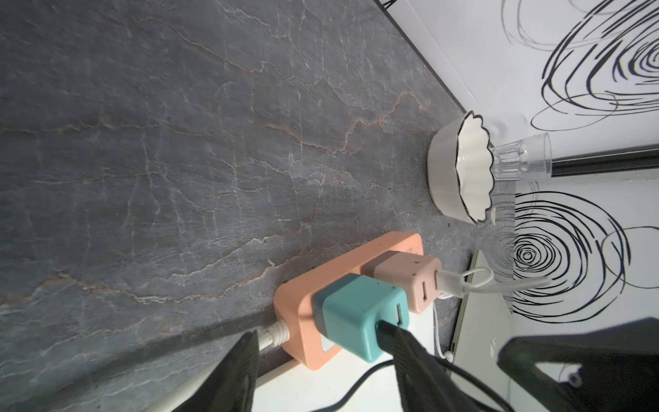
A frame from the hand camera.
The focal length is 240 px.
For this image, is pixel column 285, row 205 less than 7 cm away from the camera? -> No.
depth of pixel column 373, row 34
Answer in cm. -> Roughly 25.4 cm.
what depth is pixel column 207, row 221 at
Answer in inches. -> Roughly 5.6 in.
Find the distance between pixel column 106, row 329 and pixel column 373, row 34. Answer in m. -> Roughly 0.307 m.
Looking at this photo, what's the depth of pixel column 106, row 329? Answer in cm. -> Roughly 11.1 cm.
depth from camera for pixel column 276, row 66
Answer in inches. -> Roughly 6.9 in.
